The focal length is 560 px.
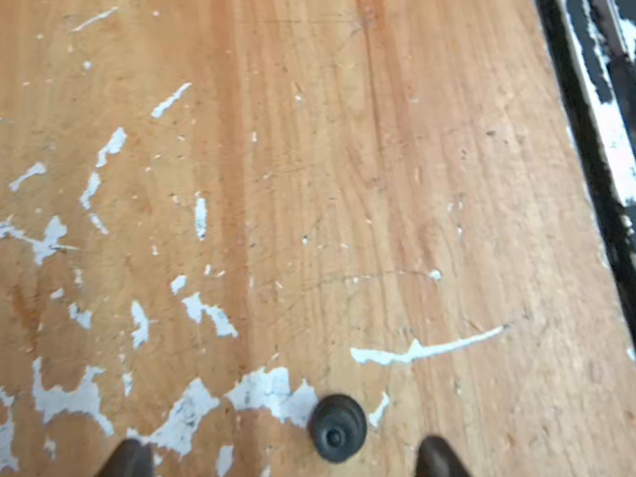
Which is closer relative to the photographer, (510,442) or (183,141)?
(510,442)

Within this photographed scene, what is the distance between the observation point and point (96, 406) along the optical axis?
197 millimetres

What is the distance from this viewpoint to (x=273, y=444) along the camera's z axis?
0.632 feet

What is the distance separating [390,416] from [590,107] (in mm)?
127

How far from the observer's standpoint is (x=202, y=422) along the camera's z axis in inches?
7.65

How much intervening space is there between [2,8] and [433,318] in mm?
214

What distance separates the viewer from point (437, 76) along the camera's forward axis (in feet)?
0.700

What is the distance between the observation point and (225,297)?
0.201m

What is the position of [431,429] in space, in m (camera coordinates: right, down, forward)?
(0.035, 0.054, 0.192)

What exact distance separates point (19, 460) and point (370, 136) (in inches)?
6.26

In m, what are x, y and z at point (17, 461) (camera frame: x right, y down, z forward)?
(-0.101, 0.068, 0.194)

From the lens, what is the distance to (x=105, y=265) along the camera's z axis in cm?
20.5

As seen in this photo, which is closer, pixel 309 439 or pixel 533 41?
pixel 309 439

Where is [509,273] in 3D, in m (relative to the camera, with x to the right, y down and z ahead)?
(0.064, 0.009, 0.200)

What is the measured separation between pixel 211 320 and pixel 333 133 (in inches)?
3.04

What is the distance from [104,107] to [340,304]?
11.7cm

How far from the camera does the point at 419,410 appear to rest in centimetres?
19.3

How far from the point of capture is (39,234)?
0.682 ft

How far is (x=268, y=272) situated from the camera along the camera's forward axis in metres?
0.202

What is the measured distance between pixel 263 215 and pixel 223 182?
0.76 inches
